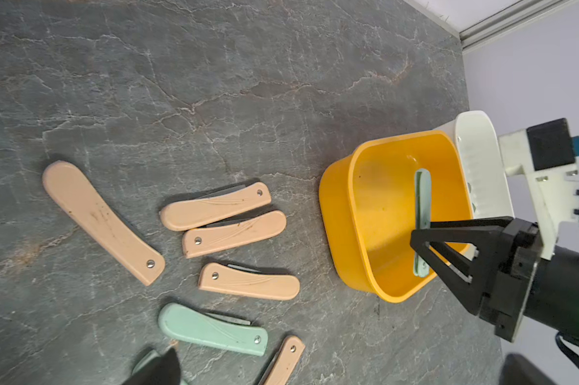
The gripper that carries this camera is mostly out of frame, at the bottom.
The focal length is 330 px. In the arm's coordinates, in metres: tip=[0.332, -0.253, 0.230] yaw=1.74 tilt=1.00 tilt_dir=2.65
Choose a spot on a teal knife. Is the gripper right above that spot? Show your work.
Teal knife: at (212, 330)
Where the gripper would land: (134, 319)
Gap right in the image: about 0.057 m
Gap up in the image: about -0.012 m
Image right, in the arm's axes = (cos(yaw), sin(yaw)) = (cos(1.74), sin(1.74)) = (-0.168, 0.986)
Image up, in the arm's axes = (-sin(yaw), cos(yaw)) = (-0.986, -0.168)
Move = gap right * image right + gap up * image up = 0.057 * (-0.168, 0.986) + (-0.012) * (-0.986, -0.168) = (0.002, 0.058) m
New position = tip + move = (0.332, -0.253) + (0.002, 0.058) = (0.334, -0.195) m
Distance to move = sqrt(0.002^2 + 0.058^2) = 0.058 m
Lined up (within 0.02 m)? 0.058 >= 0.02, so no
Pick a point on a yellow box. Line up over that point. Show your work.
Yellow box: at (365, 187)
Where the gripper would land: (134, 319)
Gap right in the image: about 0.253 m
Gap up in the image: about 0.136 m
Image right, in the arm's axes = (cos(yaw), sin(yaw)) = (cos(1.74), sin(1.74)) = (-0.168, 0.986)
Image up, in the arm's axes = (-sin(yaw), cos(yaw)) = (-0.986, -0.168)
Move = gap right * image right + gap up * image up = 0.253 * (-0.168, 0.986) + 0.136 * (-0.986, -0.168) = (-0.177, 0.227) m
New position = tip + move = (0.332, -0.253) + (-0.177, 0.227) = (0.155, -0.026) m
Distance to move = sqrt((-0.177)^2 + 0.227^2) = 0.288 m
Lined up already (within 0.02 m)? 0.288 >= 0.02, so no
